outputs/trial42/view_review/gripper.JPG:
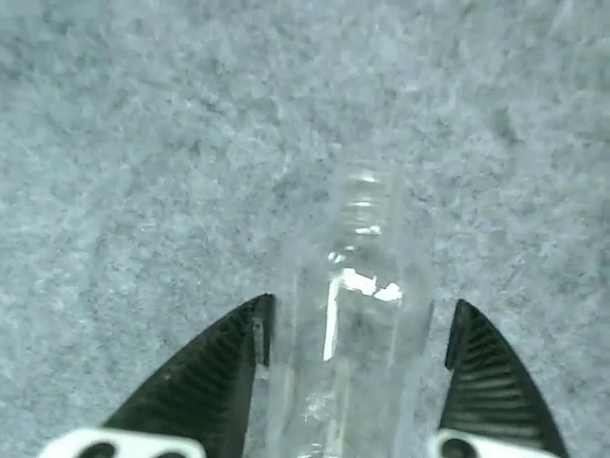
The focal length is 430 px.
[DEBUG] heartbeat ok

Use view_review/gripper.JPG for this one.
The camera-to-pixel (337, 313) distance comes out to 13.2cm.
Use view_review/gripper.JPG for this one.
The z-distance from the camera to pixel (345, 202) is 13.1cm.
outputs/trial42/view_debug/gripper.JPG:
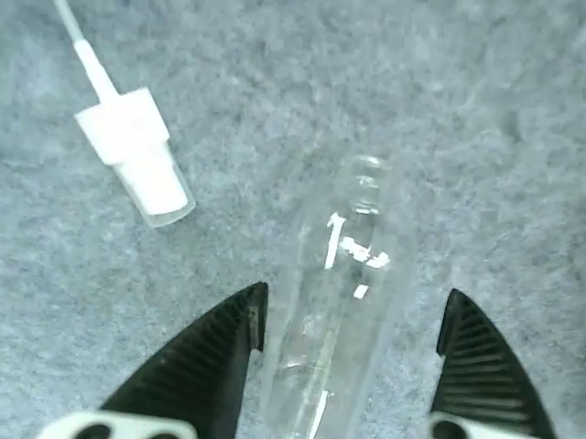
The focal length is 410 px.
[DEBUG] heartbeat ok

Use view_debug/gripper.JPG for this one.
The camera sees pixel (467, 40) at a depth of 12.5cm.
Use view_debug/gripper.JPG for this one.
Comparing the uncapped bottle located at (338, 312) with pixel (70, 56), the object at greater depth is the uncapped bottle located at (338, 312).
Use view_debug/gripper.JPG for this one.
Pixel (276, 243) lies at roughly 15.8cm from the camera.
